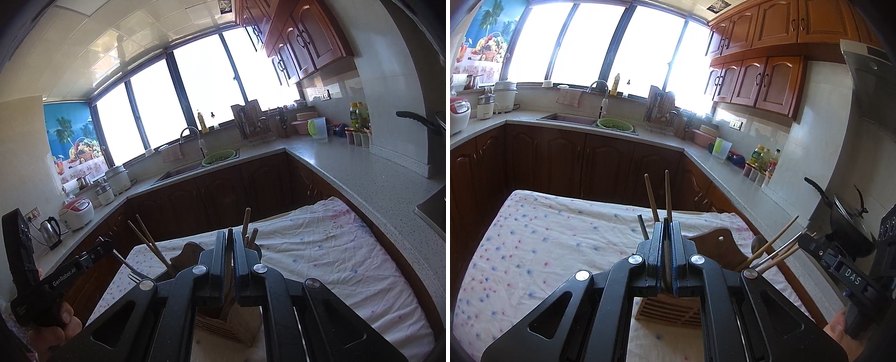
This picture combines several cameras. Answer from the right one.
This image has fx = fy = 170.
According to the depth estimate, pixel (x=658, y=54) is 1482 millimeters from the camera.
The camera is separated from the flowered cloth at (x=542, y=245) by 271 millimeters.
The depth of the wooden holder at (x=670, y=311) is 185 millimeters.
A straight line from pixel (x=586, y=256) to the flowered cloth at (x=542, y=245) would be 99 millimeters long.
